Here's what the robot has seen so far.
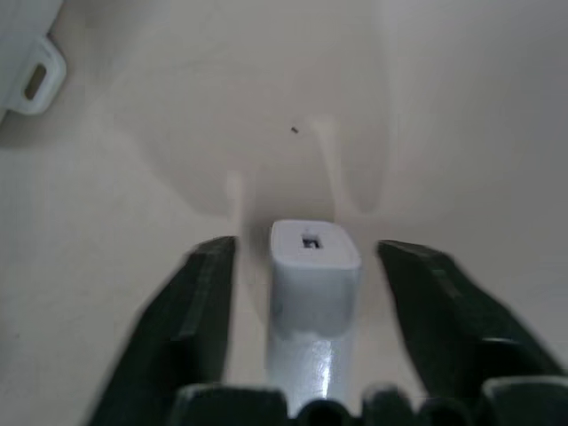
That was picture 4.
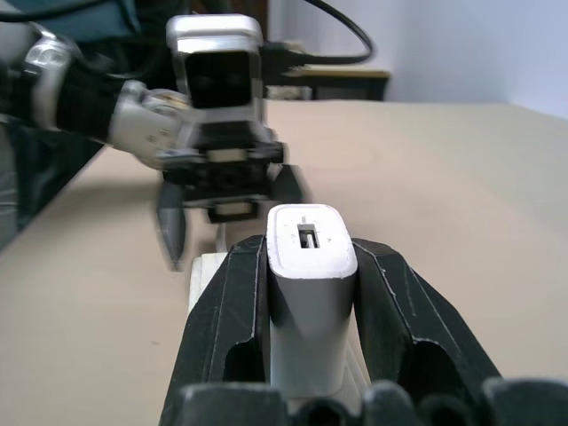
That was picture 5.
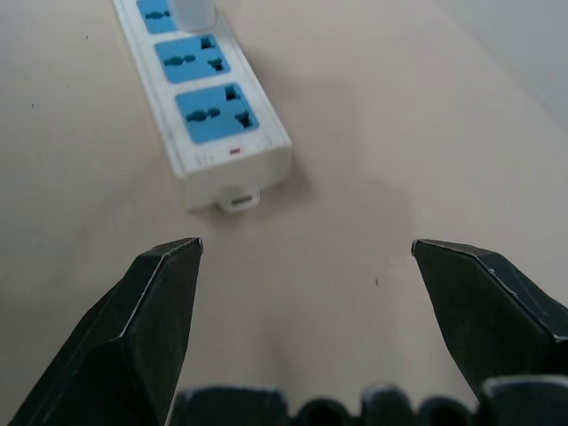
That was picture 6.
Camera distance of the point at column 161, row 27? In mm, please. 200 mm.
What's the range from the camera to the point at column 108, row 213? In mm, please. 175 mm.
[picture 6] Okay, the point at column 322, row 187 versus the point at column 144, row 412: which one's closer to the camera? The point at column 144, row 412.
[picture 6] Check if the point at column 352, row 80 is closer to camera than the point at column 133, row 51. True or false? False.
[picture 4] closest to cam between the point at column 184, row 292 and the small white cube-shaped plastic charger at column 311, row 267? The point at column 184, row 292.
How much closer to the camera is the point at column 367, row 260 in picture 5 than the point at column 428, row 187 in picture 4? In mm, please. 39 mm.
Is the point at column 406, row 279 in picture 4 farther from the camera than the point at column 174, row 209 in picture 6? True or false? False.
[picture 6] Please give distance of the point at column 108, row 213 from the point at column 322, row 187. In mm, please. 113 mm.
